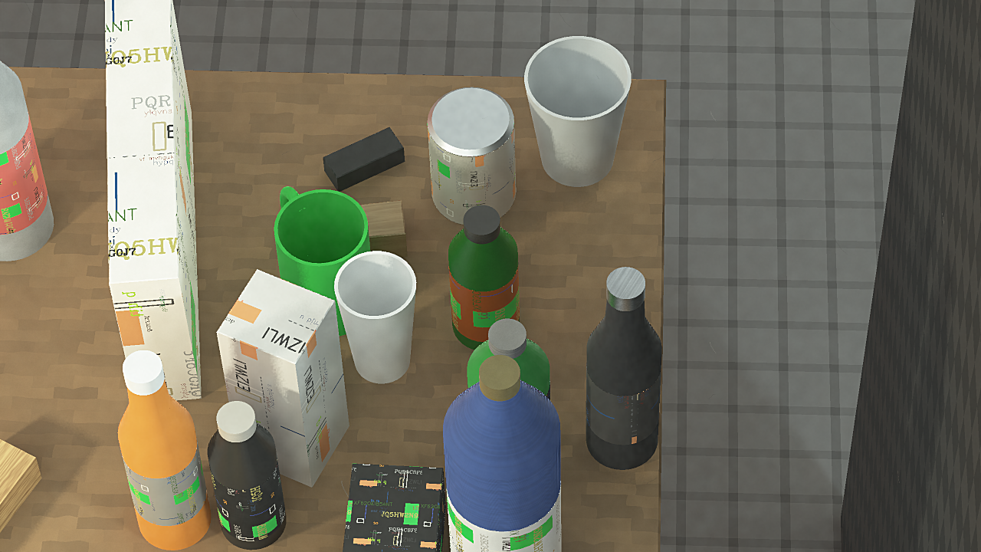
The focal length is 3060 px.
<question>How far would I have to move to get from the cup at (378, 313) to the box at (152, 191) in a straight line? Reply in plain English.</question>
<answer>Best guess: 0.23 m.</answer>
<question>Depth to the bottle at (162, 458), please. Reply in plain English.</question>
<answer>Estimated at 2.39 m.</answer>
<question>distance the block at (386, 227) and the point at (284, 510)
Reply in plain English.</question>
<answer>About 0.28 m.</answer>
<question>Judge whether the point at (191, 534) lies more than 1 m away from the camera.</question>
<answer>yes</answer>
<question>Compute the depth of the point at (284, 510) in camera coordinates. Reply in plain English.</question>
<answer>2.50 m.</answer>
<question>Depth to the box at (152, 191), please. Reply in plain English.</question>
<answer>The depth is 2.48 m.</answer>
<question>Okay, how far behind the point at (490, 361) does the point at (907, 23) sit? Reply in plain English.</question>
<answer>Around 1.59 m, I think.</answer>
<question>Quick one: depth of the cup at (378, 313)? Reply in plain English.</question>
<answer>The cup at (378, 313) sits about 2.58 m away.</answer>
